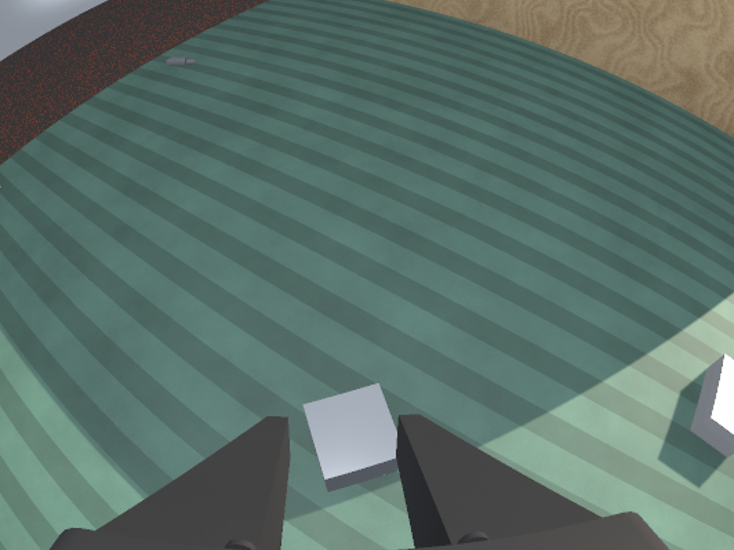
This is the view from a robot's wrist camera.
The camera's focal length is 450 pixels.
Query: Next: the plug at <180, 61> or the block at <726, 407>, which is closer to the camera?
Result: The block
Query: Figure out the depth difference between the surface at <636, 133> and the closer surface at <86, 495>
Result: 221 mm
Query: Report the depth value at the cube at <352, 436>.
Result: 187 mm
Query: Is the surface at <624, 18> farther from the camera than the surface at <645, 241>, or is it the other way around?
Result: The surface at <624, 18>
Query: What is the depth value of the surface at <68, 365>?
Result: 234 mm
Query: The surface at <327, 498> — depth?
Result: 202 mm
